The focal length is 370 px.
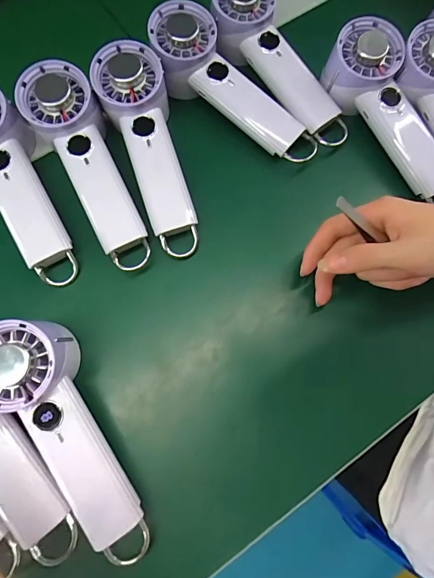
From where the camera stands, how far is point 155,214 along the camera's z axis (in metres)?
0.341

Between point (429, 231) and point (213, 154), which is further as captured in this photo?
point (213, 154)

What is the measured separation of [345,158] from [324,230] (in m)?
0.121

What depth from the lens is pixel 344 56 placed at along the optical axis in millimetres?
336

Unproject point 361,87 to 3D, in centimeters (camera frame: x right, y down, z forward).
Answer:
(13.6, -19.0, 33.7)

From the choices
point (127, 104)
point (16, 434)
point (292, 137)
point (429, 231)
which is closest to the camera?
point (429, 231)

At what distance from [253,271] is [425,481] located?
0.270 metres

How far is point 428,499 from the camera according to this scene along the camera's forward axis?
0.373m

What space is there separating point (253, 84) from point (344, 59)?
86mm

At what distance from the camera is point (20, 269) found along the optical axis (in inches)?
13.26

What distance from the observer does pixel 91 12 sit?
414mm

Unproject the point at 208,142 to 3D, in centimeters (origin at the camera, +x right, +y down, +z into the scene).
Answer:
(-0.9, -15.2, 37.8)

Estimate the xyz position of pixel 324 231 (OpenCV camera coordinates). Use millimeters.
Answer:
(88, -47, 299)

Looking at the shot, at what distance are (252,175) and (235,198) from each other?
0.093ft

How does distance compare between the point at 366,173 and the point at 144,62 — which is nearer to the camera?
the point at 144,62

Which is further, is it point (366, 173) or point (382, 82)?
point (366, 173)

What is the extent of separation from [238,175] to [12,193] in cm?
20.7

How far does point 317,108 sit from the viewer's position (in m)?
0.368

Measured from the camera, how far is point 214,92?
0.353 m

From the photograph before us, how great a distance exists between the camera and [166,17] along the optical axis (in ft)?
1.114

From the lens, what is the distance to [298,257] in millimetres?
372

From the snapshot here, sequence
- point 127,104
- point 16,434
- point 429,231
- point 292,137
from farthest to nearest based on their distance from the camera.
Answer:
point 292,137, point 127,104, point 16,434, point 429,231

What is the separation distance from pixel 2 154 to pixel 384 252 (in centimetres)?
33.4
